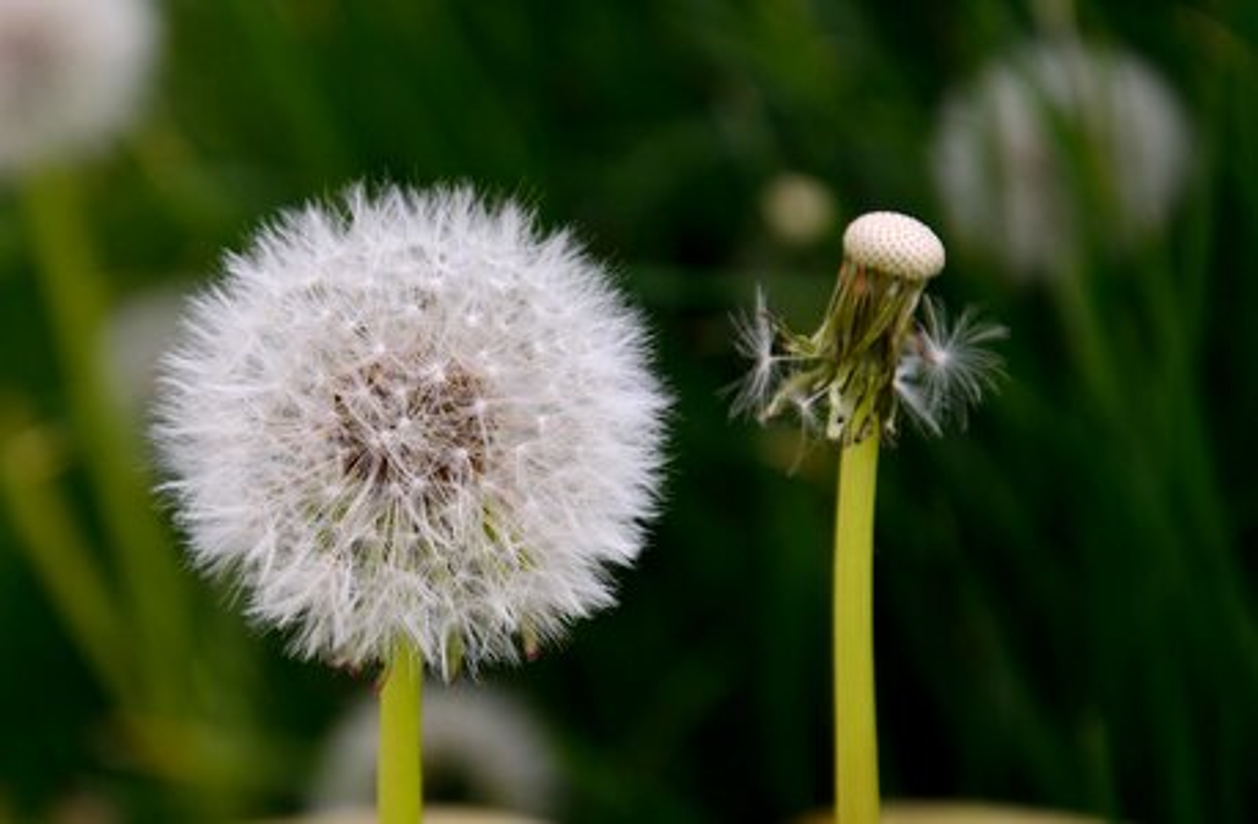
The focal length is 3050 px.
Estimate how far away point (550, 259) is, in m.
0.289
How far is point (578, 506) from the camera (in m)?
0.272
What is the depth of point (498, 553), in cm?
26.7
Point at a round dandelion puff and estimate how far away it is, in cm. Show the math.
Position in the image: (416, 429)
Endpoints: (168, 374), (657, 479)
Size in the image = sqrt((657 - 168)**2 + (479 - 374)**2) = 500 px
Real size ~ 4.5 cm
Depth = focal length * real size / size in the image = 3050 * 4.5 / 500 = 27.4 cm
